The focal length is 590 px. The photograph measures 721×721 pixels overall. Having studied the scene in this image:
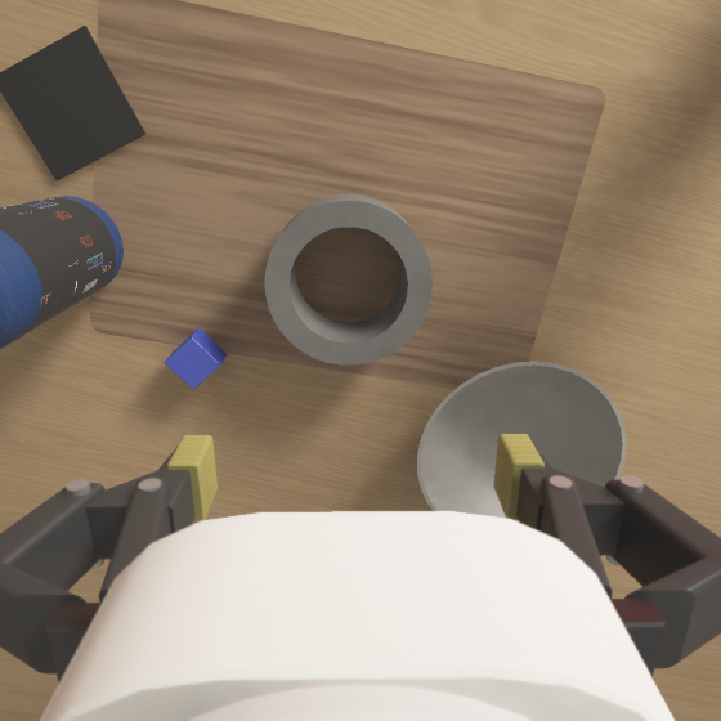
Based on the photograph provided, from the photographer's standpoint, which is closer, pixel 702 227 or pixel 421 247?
pixel 421 247

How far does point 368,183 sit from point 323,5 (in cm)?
10.9

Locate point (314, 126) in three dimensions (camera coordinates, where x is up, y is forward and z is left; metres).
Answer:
(0.154, 0.391, 0.030)

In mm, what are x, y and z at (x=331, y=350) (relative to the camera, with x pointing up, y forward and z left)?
(6, 394, 19)

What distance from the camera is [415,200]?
409 millimetres

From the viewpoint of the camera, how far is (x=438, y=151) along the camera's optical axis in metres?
0.398

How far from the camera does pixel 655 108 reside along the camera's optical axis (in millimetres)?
392

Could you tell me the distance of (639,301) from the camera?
1.438 feet

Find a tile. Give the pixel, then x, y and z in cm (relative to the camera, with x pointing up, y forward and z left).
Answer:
(70, 103), at (16.4, 37.9, 18.6)

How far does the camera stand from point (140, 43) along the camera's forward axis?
371 mm

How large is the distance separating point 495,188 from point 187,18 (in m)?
0.224

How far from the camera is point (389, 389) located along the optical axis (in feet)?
1.502

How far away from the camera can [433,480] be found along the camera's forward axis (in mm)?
452

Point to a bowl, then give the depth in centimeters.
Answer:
(518, 406), 46.1 centimeters

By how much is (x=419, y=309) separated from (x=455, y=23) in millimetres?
180

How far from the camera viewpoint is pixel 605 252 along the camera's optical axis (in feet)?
1.395

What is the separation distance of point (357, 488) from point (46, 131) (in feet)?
1.114

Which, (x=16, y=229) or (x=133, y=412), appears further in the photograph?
(x=133, y=412)

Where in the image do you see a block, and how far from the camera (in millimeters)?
(196, 358), 419 millimeters

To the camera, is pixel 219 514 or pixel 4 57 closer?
pixel 4 57
